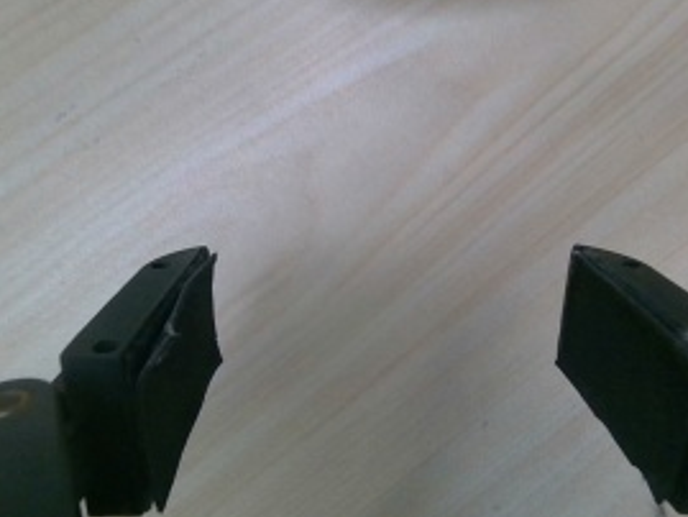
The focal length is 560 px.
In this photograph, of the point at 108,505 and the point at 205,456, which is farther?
the point at 205,456

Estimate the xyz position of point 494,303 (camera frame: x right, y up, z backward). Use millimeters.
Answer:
(44, -13, -163)

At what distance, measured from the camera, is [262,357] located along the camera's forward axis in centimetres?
15.5

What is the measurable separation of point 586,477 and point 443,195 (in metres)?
0.10

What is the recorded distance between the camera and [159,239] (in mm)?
151

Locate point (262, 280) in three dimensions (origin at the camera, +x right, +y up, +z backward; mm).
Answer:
(-23, -6, -155)

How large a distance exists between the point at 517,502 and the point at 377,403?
53 millimetres

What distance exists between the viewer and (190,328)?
0.286ft

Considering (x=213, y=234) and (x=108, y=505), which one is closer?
(x=108, y=505)

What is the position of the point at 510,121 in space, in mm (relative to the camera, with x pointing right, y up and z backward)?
(49, 40, -162)

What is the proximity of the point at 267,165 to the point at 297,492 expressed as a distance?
0.304 ft

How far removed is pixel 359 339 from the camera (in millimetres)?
159

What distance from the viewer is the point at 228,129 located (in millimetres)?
153

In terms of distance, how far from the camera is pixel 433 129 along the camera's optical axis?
160 mm

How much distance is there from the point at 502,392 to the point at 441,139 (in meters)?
0.08

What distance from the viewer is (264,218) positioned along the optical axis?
0.15m

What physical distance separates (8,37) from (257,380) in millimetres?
115

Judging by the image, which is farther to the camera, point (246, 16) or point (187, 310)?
point (246, 16)

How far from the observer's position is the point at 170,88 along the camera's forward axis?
15.1 centimetres

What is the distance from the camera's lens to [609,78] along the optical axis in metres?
0.17

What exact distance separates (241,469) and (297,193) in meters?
0.08
